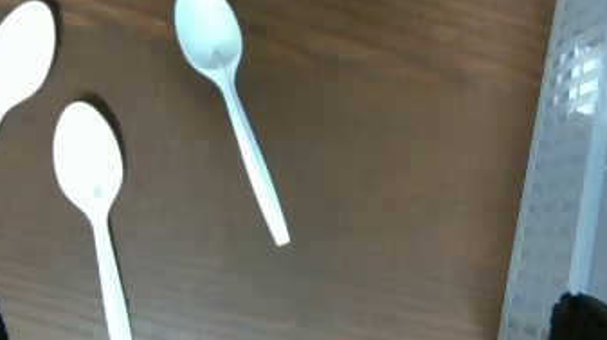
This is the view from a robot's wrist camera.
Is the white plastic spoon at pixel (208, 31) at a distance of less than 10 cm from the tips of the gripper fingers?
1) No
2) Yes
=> 1
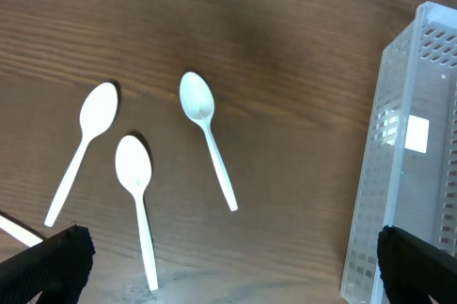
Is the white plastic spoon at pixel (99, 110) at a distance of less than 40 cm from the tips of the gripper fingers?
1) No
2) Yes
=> 2
